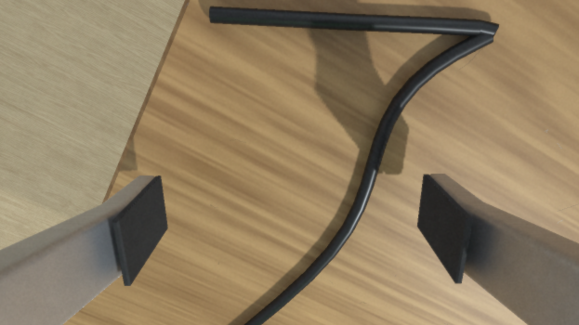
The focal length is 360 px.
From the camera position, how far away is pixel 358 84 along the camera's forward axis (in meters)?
0.13

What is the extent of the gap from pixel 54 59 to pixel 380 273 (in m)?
1.10

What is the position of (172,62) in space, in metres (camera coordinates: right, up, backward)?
(-0.040, 0.034, -0.124)

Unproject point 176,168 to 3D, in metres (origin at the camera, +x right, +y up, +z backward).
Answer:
(-0.044, -0.002, -0.139)

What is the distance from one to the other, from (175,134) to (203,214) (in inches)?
1.36

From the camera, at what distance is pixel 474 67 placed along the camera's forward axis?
0.403 ft

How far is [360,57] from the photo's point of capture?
122 mm

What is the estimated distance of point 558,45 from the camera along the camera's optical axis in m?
0.12

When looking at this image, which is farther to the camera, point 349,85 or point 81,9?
point 81,9

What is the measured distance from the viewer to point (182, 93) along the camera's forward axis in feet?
0.42

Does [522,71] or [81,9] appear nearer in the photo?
[522,71]

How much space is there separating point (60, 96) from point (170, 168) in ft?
3.49

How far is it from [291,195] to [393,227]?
0.04 metres

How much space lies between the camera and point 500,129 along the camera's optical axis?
131 millimetres

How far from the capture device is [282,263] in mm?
155

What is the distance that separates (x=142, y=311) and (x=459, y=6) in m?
0.18

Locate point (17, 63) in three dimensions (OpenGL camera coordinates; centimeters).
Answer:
(-73.0, 26.5, -97.6)

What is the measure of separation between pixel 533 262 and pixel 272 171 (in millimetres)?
87

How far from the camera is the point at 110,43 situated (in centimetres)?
95.1

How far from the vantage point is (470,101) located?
12.7 centimetres

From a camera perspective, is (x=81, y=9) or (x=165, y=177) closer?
(x=165, y=177)
